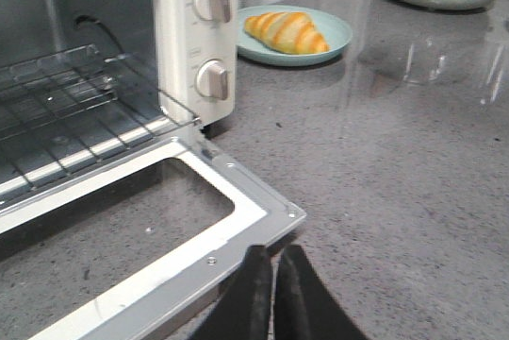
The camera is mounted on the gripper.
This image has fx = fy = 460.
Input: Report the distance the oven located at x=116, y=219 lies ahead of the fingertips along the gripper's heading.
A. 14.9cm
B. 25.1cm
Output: B
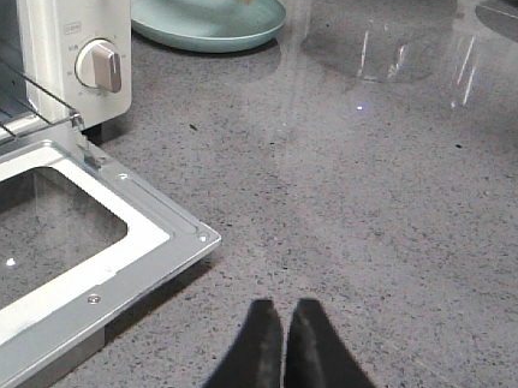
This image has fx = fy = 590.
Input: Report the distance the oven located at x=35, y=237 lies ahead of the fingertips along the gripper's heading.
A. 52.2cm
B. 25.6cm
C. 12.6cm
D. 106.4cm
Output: B
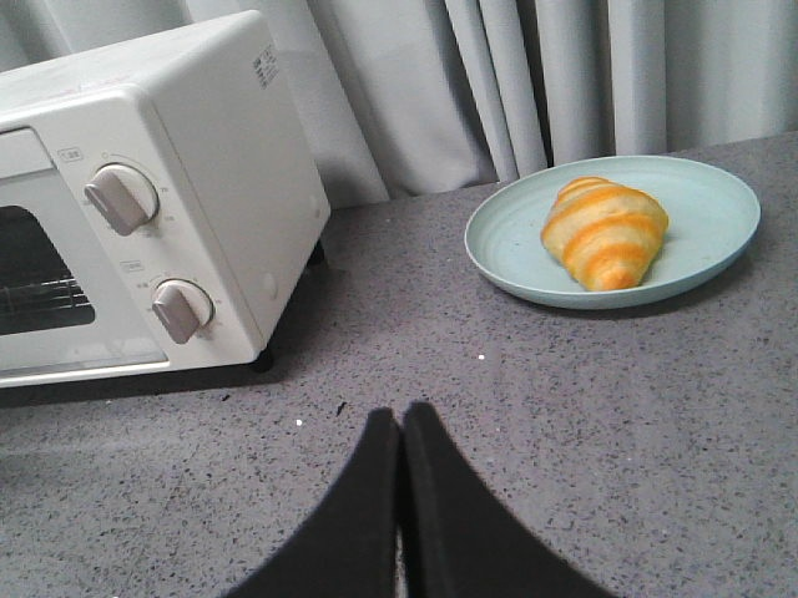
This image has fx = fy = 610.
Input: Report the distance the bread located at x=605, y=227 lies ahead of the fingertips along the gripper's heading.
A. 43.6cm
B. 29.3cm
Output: B
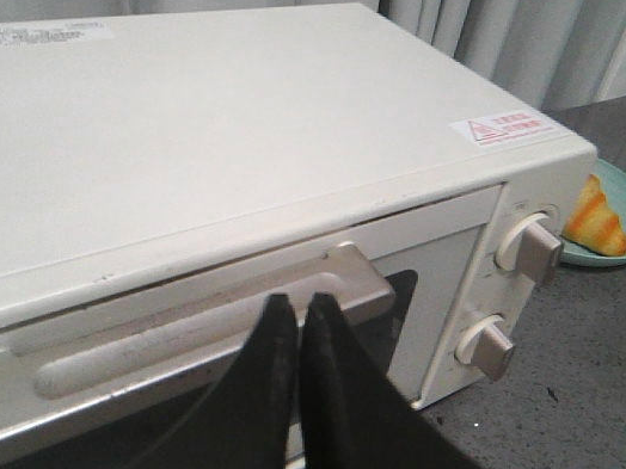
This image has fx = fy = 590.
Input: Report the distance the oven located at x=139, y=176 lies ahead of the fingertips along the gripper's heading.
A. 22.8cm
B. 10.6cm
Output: B
